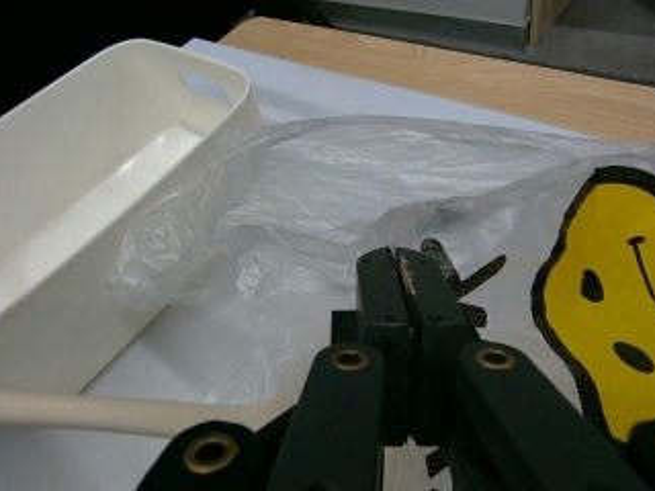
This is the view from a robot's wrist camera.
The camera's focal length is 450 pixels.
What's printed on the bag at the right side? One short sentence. It has a yellow smiley face with a thick black outline.
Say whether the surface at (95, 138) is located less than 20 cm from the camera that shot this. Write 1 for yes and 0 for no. 0
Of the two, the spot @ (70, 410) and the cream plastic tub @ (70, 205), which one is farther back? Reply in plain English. The cream plastic tub is the farther one.
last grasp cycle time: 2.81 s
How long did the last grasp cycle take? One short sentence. The last grasp cycle took 2.81 s.
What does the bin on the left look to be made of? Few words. Smooth, rigid plastic
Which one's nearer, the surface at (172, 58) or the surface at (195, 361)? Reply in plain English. The surface at (195, 361) sits closer.
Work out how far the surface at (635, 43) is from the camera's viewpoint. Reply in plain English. The depth is 123.8 cm.
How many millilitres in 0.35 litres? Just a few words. 350 millilitres
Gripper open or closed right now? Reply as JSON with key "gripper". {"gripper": "closed"}
